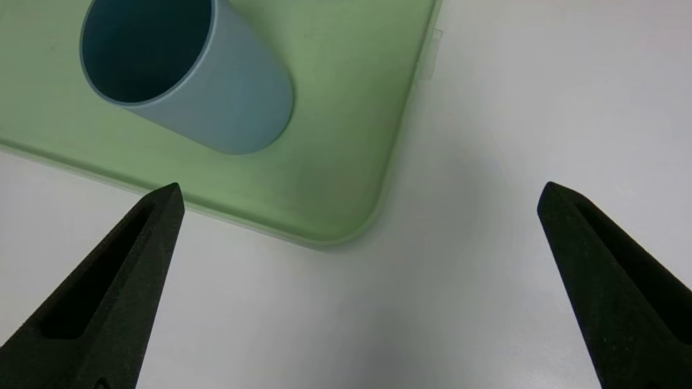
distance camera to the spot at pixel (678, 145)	0.236 meters
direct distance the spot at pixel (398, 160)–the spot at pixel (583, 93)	0.102 meters
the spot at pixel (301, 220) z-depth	0.277 meters
